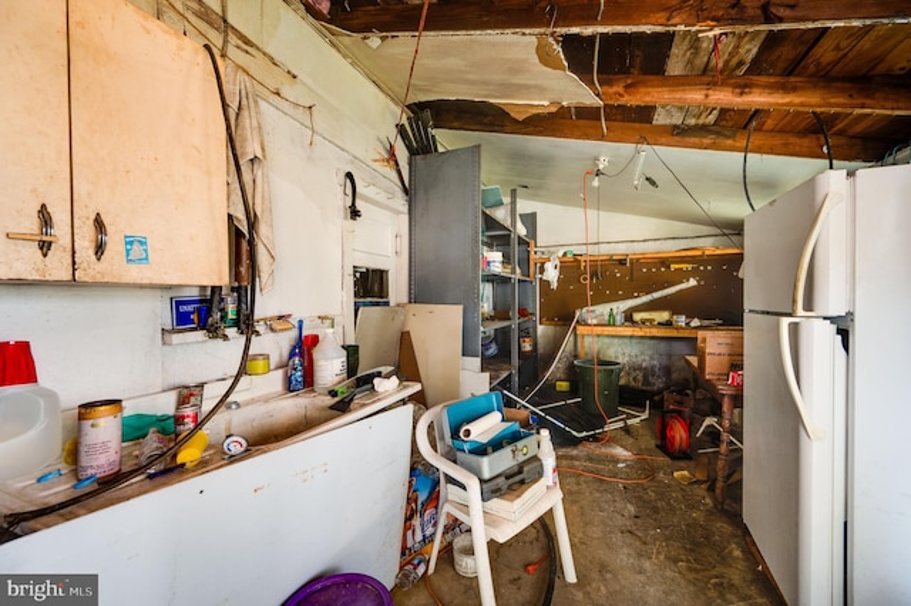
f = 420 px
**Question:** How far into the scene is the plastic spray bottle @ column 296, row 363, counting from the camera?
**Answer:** Around 5.8 ft.

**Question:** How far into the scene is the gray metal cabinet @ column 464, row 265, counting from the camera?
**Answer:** Around 8.5 ft.

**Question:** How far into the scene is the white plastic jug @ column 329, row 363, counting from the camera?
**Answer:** Around 5.9 ft.

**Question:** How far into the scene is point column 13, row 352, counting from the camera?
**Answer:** Around 3.6 ft.

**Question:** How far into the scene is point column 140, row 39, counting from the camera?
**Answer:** Around 3.8 ft.

